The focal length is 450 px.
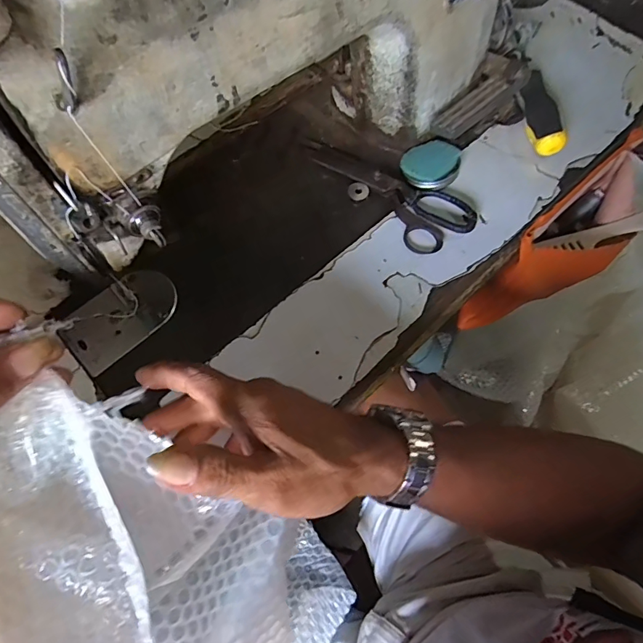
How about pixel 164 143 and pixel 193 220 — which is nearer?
pixel 164 143

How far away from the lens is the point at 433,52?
0.368 m

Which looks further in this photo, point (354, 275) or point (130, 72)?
point (354, 275)

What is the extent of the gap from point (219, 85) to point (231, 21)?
0.032 m

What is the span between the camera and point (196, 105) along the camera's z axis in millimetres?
252

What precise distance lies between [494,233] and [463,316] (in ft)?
0.565

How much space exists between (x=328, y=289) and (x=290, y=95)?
25.0cm

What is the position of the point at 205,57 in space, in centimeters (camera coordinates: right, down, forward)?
(-6.1, -13.8, 23.5)

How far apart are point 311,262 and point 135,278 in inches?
6.24

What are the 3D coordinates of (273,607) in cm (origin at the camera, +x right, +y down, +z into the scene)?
(-3.1, 18.7, 29.3)

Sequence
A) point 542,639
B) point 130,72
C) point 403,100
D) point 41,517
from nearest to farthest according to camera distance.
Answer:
point 130,72 → point 41,517 → point 542,639 → point 403,100

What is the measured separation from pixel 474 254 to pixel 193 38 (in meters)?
0.285

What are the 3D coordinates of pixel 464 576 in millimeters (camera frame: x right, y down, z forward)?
(151, 270, 475)

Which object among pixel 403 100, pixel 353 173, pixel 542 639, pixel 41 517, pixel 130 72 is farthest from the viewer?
pixel 353 173

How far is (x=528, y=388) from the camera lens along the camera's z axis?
750mm

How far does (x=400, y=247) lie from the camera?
41.0 cm

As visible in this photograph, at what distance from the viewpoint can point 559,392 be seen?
0.778 m

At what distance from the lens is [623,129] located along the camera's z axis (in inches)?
18.27

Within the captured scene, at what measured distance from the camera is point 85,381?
0.361m

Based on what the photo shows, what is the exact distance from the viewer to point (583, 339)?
816 millimetres

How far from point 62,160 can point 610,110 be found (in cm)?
53.1

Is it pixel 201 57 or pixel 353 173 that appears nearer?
pixel 201 57

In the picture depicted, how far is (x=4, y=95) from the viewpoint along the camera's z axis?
184 millimetres
